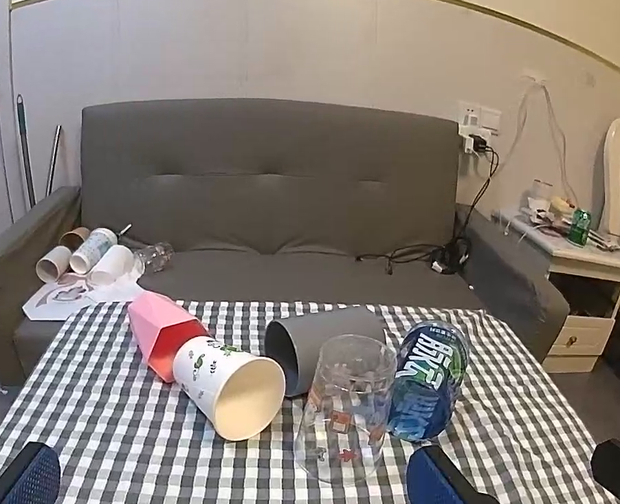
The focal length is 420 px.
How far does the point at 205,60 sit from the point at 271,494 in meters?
1.24

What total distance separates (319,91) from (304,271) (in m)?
0.58

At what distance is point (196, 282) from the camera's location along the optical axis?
1.02 m

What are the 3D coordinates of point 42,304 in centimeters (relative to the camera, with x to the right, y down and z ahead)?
(-63.1, 10.6, 85.5)

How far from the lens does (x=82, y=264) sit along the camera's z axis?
0.99 m

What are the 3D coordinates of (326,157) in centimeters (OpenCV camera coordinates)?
(5.3, -27.8, 123.1)

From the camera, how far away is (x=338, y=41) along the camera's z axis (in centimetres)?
121.6

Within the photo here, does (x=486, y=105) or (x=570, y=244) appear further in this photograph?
(x=486, y=105)

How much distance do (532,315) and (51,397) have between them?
95.9 centimetres

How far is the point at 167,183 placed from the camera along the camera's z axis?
1186 mm

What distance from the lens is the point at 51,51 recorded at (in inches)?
43.16

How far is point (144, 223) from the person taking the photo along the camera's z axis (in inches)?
46.86

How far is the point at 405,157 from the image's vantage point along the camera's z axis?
1253 millimetres

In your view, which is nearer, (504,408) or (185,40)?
(504,408)

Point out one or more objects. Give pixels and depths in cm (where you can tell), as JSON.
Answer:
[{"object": "paper cup", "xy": [231, 390], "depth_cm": 31.5}, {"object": "clear glass cup", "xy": [344, 417]}]

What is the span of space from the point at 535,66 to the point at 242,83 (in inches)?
40.90

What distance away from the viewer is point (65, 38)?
1.09 meters
